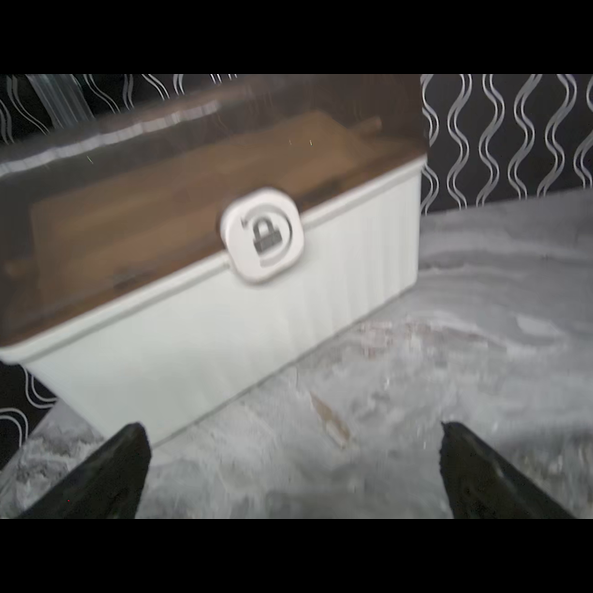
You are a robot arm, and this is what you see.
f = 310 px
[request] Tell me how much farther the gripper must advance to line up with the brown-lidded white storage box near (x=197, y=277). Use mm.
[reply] approximately 106 mm
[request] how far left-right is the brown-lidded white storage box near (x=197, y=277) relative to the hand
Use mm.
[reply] left 62 mm
